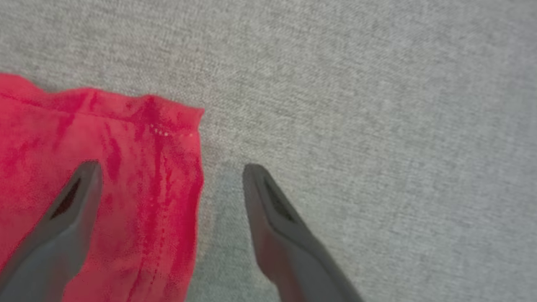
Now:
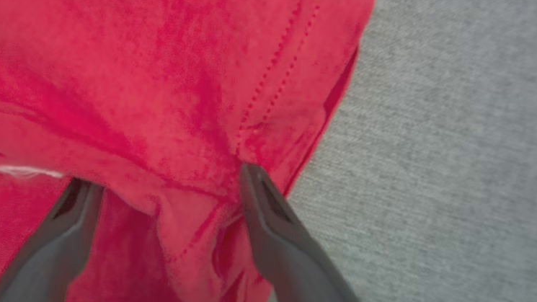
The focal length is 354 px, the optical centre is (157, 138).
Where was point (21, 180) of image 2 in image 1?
out of view
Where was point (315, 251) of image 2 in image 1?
on the gripper
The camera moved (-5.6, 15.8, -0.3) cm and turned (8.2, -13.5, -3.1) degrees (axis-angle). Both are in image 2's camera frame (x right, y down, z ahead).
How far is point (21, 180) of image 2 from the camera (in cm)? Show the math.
Match in image 1: out of view, so can't triangulate
Depth ≈ 12.5 cm
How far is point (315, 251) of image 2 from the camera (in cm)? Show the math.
Match in image 1: it moves with the camera, so can't triangulate
Depth ≈ 7.4 cm
